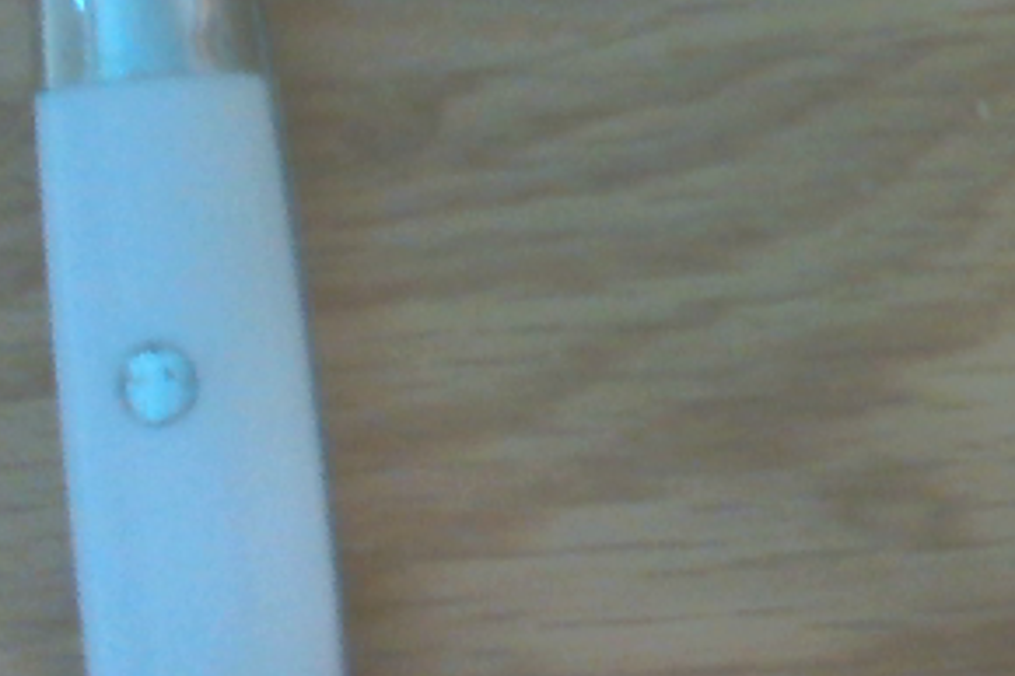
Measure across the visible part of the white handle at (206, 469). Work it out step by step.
Actual size ≈ 1.6 cm
Edge pixels: (67, 485), (321, 456)
Size in the image = √((321 − 67)² + (485 − 456)²) = 256 px
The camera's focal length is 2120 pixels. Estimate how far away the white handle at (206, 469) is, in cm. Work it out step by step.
Depth = focal length × actual size ÷ size in the image = 2120 × 1.6 ÷ 256 = 13.2 cm
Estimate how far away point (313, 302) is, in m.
0.148
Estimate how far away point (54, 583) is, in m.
0.148
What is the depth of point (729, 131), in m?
0.149
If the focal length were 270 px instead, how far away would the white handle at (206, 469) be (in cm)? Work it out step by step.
Depth = focal length × actual size ÷ size in the image = 270 × 1.6 ÷ 256 = 1.7 cm
